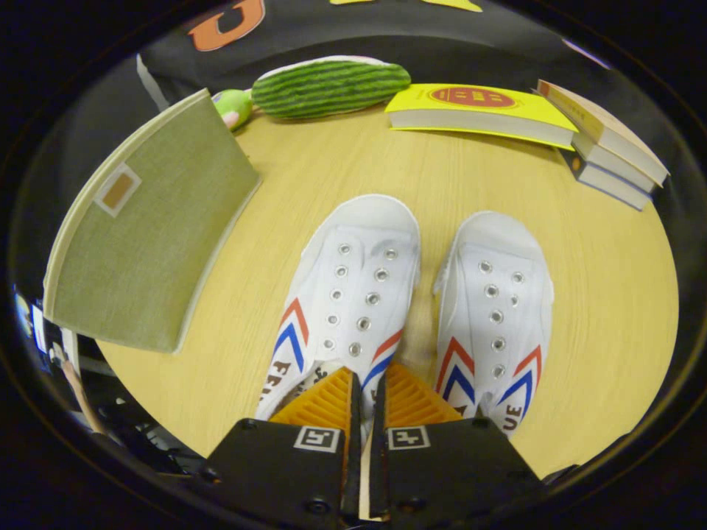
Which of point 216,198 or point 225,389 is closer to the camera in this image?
point 225,389

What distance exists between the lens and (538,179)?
214 millimetres

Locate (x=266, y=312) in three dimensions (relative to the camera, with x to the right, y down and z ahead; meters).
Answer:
(-0.079, 0.048, 0.199)

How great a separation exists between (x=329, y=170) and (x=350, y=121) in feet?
0.56

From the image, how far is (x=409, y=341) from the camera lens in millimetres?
163

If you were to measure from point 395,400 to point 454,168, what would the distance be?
0.27 meters

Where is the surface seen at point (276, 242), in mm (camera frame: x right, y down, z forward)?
(-79, -26, 234)

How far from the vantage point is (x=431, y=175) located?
24.2cm

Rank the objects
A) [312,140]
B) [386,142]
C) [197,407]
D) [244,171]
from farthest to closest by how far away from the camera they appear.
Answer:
[312,140] → [386,142] → [244,171] → [197,407]

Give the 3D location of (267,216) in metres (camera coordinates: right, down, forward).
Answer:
(-0.099, -0.063, 0.255)

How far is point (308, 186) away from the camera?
0.27 metres

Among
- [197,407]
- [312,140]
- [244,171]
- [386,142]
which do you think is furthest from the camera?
[312,140]

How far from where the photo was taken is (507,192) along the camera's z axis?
212 mm

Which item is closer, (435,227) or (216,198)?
(435,227)

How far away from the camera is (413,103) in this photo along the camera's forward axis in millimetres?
266

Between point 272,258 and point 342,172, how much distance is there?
14.4 centimetres

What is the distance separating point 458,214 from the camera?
0.684ft

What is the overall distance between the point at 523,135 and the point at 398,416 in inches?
15.14

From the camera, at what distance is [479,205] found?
0.21m

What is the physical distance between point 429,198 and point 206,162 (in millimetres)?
241

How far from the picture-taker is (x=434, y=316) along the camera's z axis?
167 mm

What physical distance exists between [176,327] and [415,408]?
25.5 cm

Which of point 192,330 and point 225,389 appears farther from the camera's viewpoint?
point 192,330
